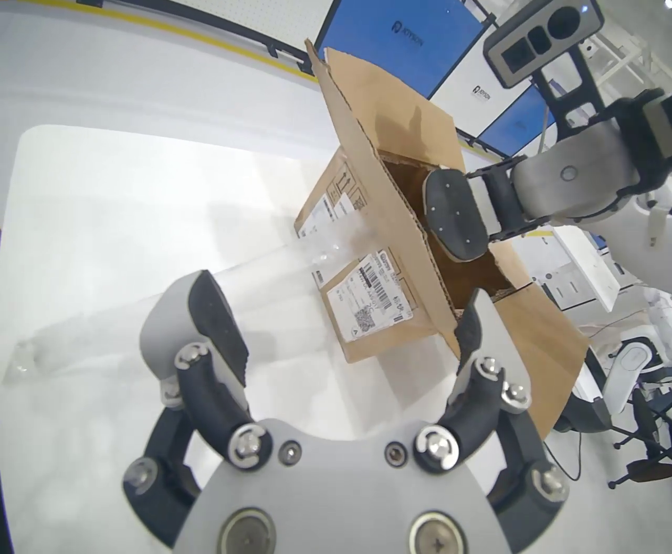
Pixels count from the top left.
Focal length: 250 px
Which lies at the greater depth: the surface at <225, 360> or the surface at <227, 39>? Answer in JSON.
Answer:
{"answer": "surface at <227, 39>"}
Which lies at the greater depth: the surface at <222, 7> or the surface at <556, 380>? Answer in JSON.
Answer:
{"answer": "surface at <222, 7>"}
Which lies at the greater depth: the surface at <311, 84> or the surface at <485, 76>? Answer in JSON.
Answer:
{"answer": "surface at <485, 76>"}
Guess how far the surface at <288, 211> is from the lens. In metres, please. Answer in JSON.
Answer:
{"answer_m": 0.42}
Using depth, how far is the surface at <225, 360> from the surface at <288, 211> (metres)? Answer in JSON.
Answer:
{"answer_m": 0.37}
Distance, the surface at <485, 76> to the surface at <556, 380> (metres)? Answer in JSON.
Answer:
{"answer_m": 3.71}
